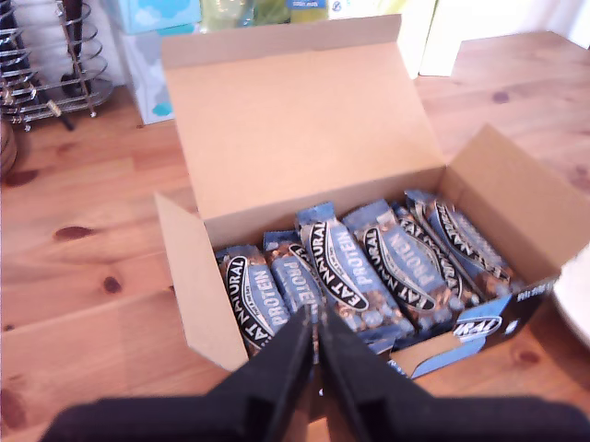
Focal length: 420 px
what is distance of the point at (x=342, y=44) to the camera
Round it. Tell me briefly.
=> About 0.41 m from the camera.
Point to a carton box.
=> (x=304, y=138)
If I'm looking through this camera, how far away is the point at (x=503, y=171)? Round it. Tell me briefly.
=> Close to 0.35 m.
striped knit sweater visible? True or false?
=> false
